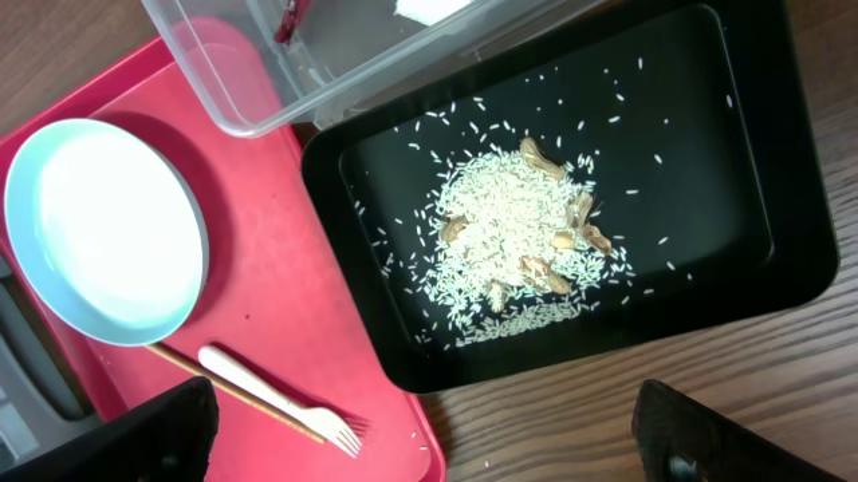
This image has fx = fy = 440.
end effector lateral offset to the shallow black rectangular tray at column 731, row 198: Right by 19 cm
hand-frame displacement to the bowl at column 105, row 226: Left by 27 cm, down by 7 cm and forward by 26 cm
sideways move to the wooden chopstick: Left by 23 cm
